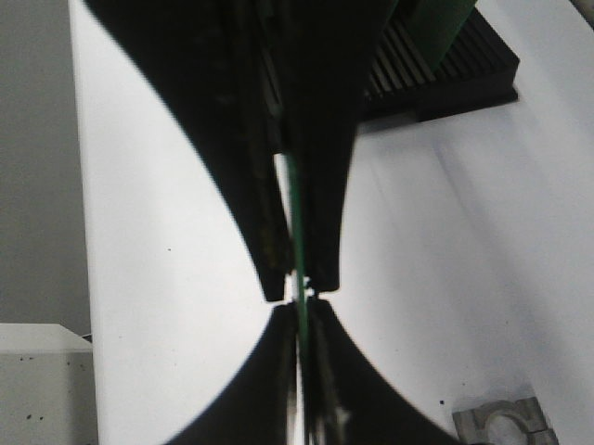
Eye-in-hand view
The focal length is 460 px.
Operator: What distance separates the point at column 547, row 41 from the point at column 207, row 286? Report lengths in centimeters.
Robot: 38.4 centimeters
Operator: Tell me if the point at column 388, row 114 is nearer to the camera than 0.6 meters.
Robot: yes
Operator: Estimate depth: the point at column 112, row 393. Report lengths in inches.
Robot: 11.6 inches
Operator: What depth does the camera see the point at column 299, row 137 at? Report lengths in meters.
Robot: 0.085 meters
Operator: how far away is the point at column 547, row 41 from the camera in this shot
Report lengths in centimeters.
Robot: 43.4 centimeters
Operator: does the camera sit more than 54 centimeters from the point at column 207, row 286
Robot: no
